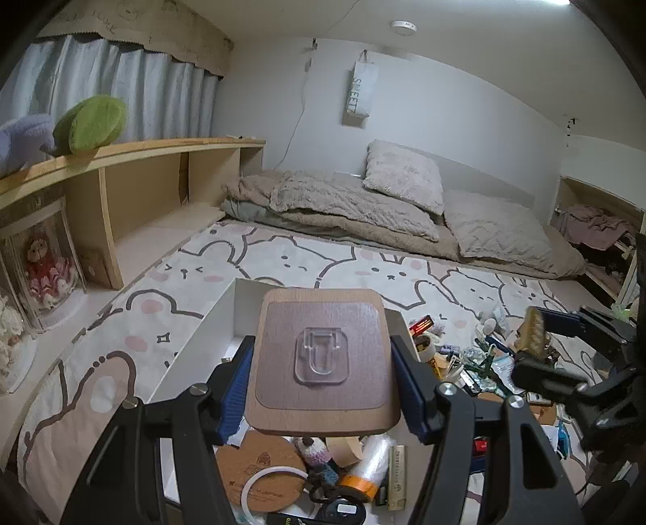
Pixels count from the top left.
Has the spot at pixel (x=479, y=419) got more than 1 inch of space between it and the camera? Return a boolean.
Answer: True
Give me the depth of the spot at pixel (x=300, y=339). (Unit: inches)
Answer: 4.3
What's the range from the camera to the spot at pixel (x=152, y=190) (inches)?
Answer: 28.1
Tell which is farther away: the spot at pixel (x=376, y=477) or the spot at pixel (x=438, y=282).
Answer: spot at pixel (x=438, y=282)
What is the depth value of the spot at pixel (x=327, y=187) (inches)?
Answer: 35.2
